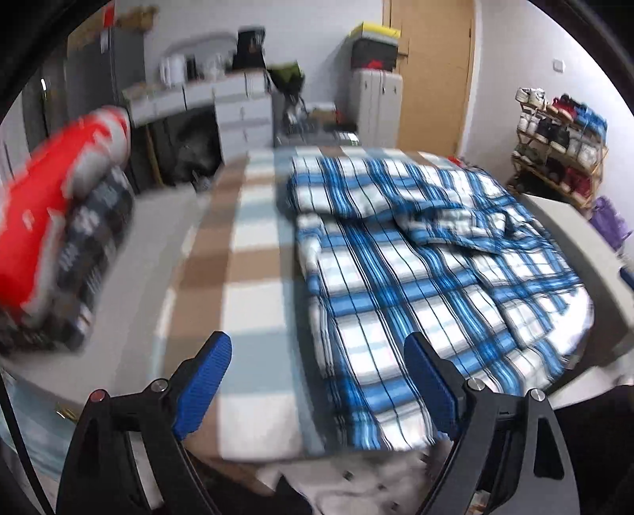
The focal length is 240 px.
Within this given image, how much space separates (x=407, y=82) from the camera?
56.71 inches

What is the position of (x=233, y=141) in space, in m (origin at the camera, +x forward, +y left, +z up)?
(1.178, 0.454, 0.714)

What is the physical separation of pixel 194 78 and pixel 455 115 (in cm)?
209.9

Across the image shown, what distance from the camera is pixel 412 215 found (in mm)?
313

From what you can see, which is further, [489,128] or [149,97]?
[489,128]

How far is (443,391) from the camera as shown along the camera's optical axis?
0.218 ft

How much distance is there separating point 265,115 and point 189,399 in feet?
4.53

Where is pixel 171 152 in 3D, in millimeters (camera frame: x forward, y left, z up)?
(1200, 882, 724)

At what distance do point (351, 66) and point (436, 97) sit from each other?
0.81 m

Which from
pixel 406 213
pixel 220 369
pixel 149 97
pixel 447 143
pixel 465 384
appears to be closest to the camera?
pixel 465 384

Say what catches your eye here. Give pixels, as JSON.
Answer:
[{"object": "shoe rack", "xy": [559, 147]}]

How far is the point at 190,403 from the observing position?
64 mm

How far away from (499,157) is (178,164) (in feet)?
7.96

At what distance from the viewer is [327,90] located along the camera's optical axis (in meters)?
1.42

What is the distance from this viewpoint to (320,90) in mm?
1418

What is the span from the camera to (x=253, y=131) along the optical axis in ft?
3.81

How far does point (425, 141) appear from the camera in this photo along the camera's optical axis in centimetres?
183.3

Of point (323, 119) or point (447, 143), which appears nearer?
point (323, 119)
